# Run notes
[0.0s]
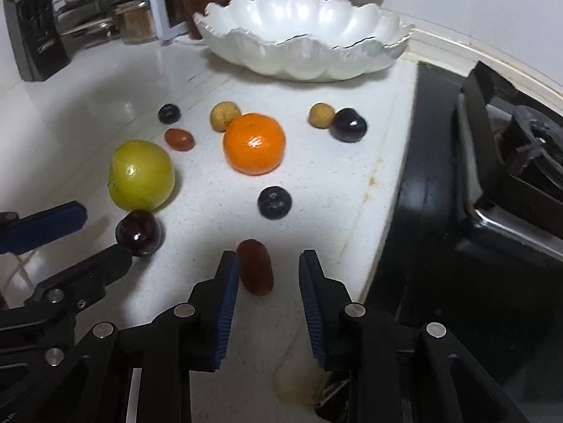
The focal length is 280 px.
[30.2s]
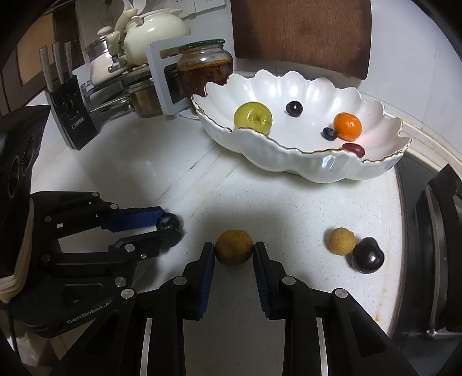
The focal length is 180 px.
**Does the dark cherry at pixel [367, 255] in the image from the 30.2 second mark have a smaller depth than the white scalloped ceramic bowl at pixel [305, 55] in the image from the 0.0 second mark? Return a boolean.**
True

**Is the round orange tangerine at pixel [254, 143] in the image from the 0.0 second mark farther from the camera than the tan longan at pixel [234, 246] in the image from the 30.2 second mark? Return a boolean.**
True

